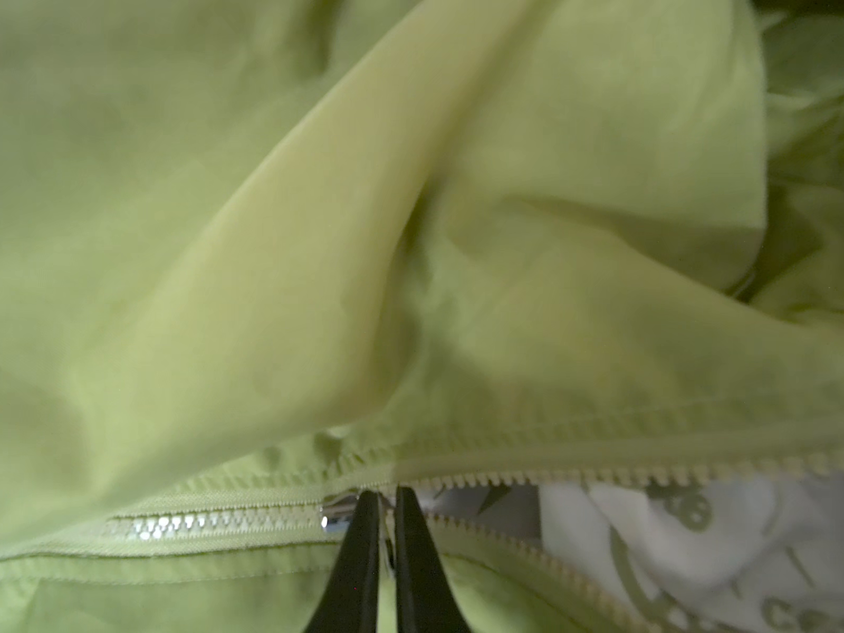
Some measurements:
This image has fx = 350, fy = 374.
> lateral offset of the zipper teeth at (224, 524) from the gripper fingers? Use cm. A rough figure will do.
left by 5 cm
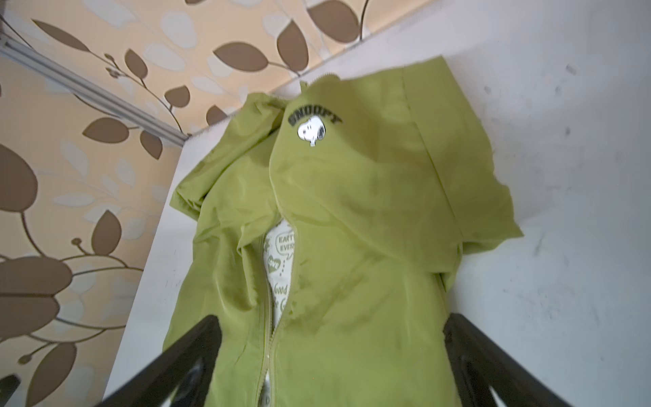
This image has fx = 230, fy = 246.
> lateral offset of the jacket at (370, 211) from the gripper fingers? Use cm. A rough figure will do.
right by 4 cm
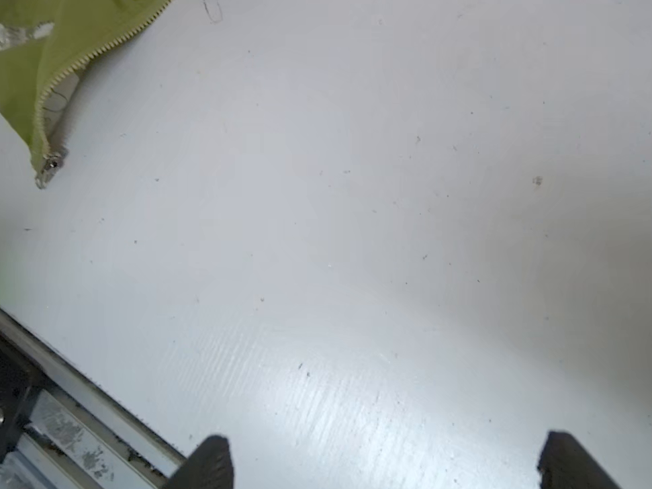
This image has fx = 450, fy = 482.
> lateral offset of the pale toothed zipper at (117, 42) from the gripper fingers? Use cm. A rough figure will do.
left by 22 cm
